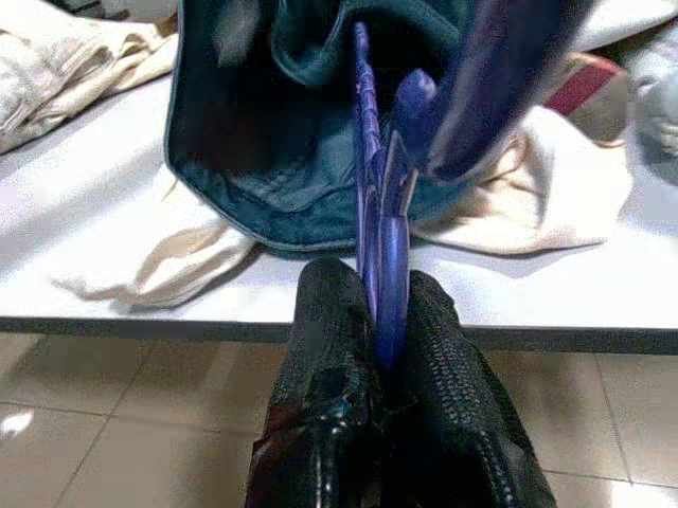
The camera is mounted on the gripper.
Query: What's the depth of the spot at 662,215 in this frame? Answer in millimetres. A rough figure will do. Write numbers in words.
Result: Two hundred two millimetres
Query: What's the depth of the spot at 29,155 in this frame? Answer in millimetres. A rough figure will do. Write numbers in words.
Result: Four hundred seventy-eight millimetres
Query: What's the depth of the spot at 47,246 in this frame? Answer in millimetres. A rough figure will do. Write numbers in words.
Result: Three hundred thirteen millimetres
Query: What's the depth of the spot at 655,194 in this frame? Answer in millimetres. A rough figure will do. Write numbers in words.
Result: Two hundred twelve millimetres
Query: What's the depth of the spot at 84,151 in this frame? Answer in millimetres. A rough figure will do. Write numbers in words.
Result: Four hundred forty-seven millimetres
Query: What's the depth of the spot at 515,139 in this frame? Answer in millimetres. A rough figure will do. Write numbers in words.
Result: Two hundred eighteen millimetres
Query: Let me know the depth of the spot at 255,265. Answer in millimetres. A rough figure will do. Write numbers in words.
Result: Two hundred thirty-three millimetres
